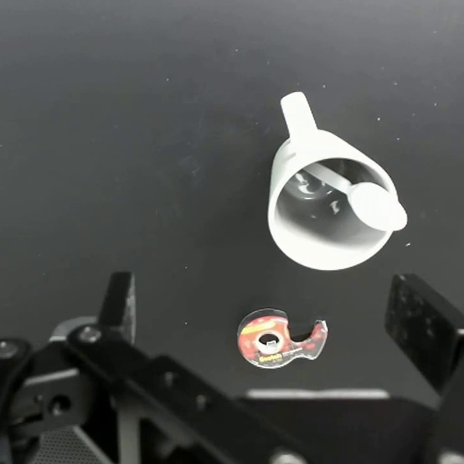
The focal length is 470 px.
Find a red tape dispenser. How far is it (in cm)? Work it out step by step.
Location: (267, 357)
Opposite edges: (238, 331), (320, 351)
Size in the image = sqrt((320 - 238)^2 + (351 - 331)^2) = 84 px
Real size ≈ 9.0 cm
Distance = focal length * real size / size in the image = 470 * 9.0 / 84 = 50.4 cm
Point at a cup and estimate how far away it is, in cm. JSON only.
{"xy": [312, 252], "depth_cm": 35.3}
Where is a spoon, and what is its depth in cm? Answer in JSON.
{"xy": [372, 205], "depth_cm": 32.9}
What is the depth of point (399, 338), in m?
0.154
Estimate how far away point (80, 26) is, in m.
0.424
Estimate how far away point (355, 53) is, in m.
0.401
